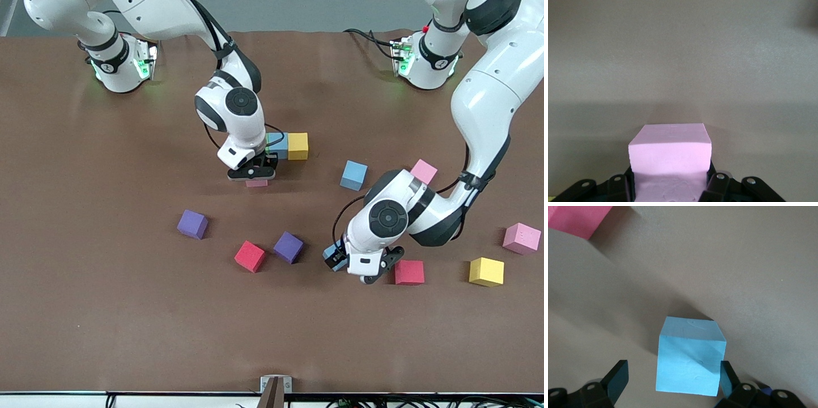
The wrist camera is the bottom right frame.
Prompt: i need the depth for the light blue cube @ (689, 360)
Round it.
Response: About 15 cm.

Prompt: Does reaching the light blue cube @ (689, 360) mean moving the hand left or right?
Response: Right.

